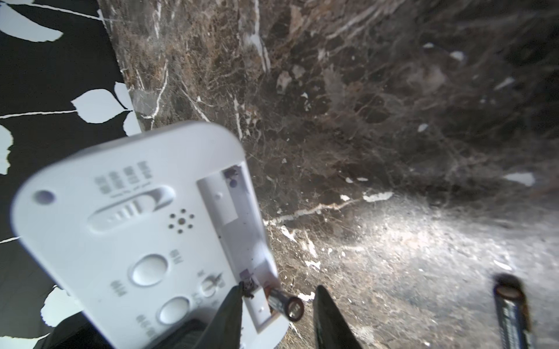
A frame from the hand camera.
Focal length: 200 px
- For this frame, decide whether the end effector is aligned with the battery seen at column 288, row 304 to within 3.3 cm.
- Yes.
